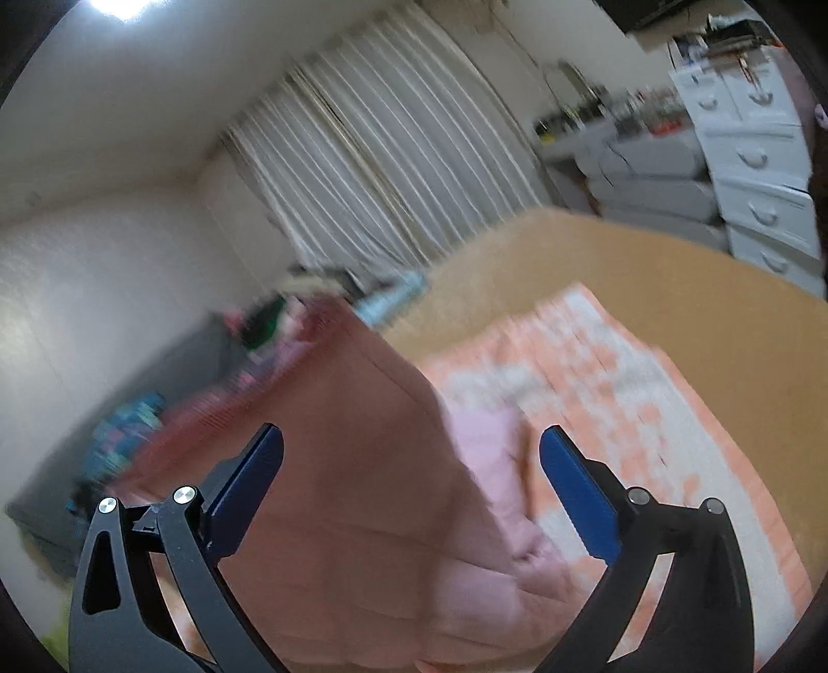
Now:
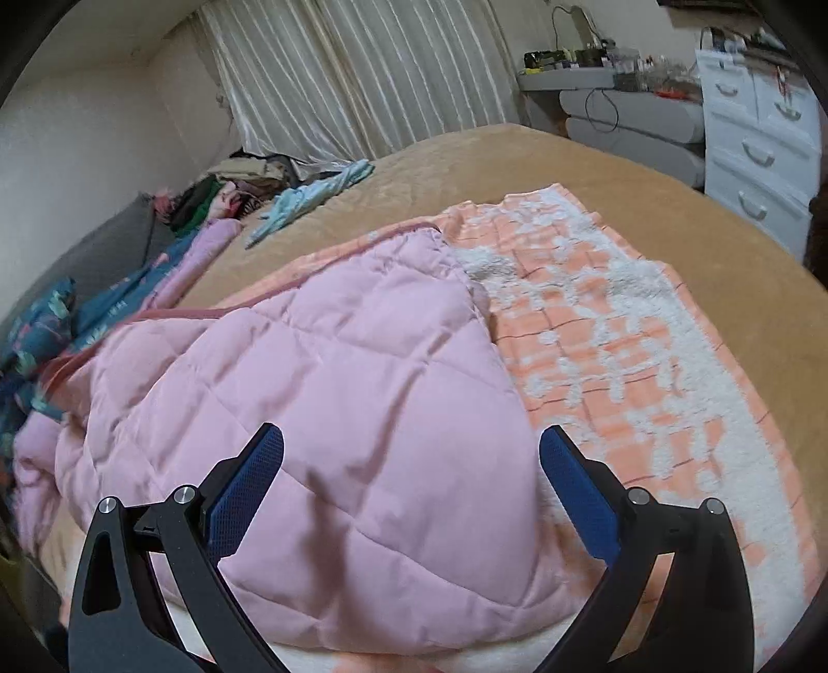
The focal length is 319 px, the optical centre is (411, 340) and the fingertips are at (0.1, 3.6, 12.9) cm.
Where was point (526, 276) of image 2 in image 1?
[552, 387]
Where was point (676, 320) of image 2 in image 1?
[666, 400]
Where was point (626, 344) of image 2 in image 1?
[625, 430]
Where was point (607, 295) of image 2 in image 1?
[614, 392]
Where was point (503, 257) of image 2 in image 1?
[536, 373]
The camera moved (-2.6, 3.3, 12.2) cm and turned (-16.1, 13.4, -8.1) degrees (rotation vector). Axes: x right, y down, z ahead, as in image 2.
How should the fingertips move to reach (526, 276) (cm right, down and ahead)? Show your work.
Match in image 1: (552, 387)
Lens distortion: too large to triangulate
Depth by eye ≈ 30.2 cm
Right of the camera ≈ 11.6 cm
Down from the camera ≈ -6.4 cm
Offset = (right, down, depth) − fingertips = (11.6, -6.4, 30.2) − (0.1, 3.6, 12.9) = (11.5, -10.0, 17.3) cm
Is that point where the fingertips would close? no
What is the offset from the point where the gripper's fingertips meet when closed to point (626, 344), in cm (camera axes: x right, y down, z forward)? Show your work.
Match in image 1: (625, 430)
Lens distortion: too large to triangulate
Depth by eye ≈ 21.1 cm
Right of the camera ≈ 17.1 cm
Down from the camera ≈ 0.4 cm
Offset = (right, down, depth) − fingertips = (17.1, 0.4, 21.1) − (0.1, 3.6, 12.9) = (17.0, -3.2, 8.2) cm
Is that point where the fingertips would close? no
